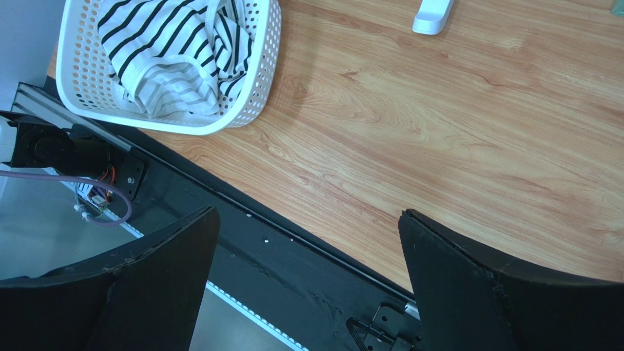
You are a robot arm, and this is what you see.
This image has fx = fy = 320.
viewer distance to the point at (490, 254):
85 millimetres
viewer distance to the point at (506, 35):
335 millimetres
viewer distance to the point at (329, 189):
402 millimetres
